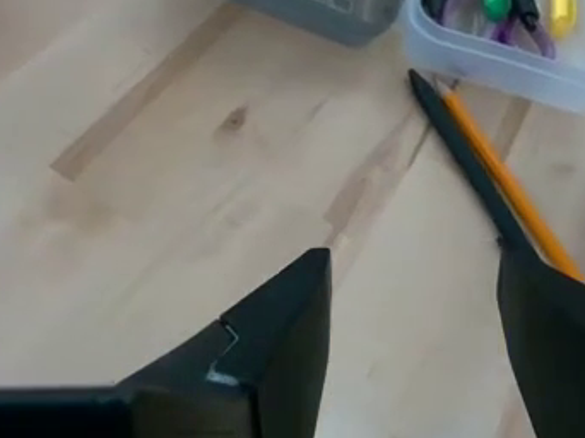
If you cut the picture in two and binned the half without the dark pencil at 459,147, which half, left or right, did you bin?
(a) right
(b) left
-> (b)
In a selfie-style mirrored version of this photo, is the orange pencil at 508,180 on the left side?
(a) yes
(b) no
-> (a)
